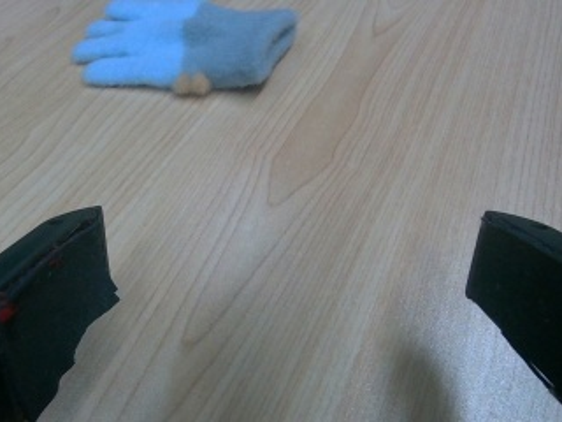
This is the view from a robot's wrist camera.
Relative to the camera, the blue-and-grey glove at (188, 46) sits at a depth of 8 inches.
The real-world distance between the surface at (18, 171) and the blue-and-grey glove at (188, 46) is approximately 4 inches.
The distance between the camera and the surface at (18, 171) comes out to 6 inches.
